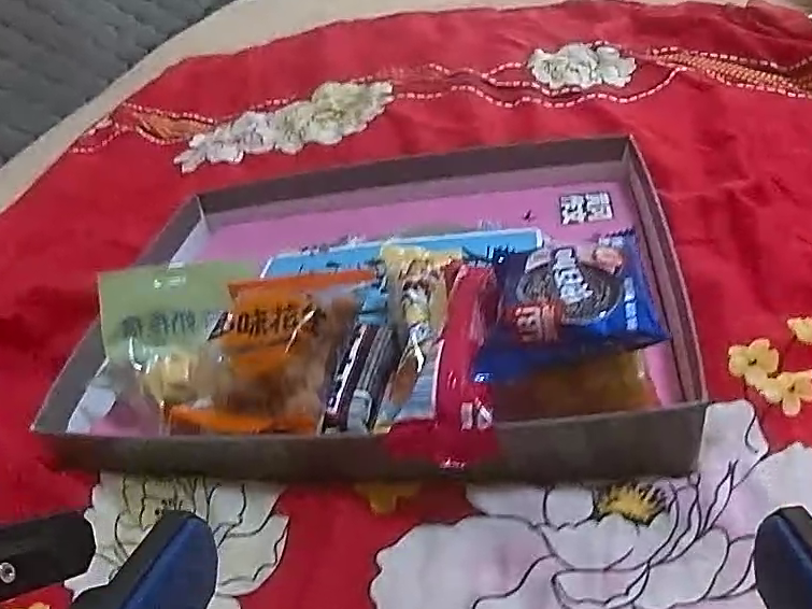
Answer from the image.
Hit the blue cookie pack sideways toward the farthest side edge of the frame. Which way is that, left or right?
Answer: Left.
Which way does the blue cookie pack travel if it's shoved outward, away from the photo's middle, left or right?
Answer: Right.
